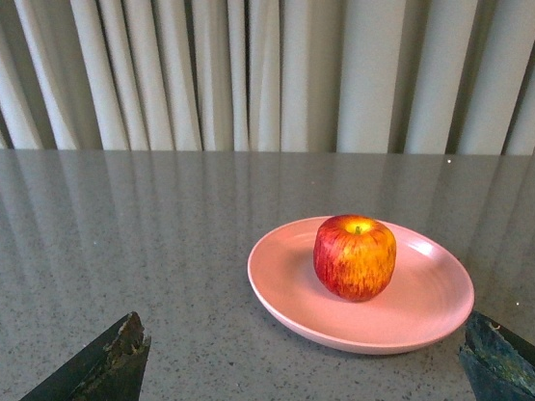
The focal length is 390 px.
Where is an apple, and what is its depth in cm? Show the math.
Pixel: (354, 254)
Endpoints: (354, 215), (354, 301)
Span in pixels = 301 − 215 = 86 px
Actual span ≈ 7.4 cm
Depth = focal length × actual span / span in pixels = 390 × 7.4 / 86 = 33.6 cm
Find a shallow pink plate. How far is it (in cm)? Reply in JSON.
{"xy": [424, 304], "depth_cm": 33.4}
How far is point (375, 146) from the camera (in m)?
0.721
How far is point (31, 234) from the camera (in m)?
0.453
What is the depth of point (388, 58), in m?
0.639
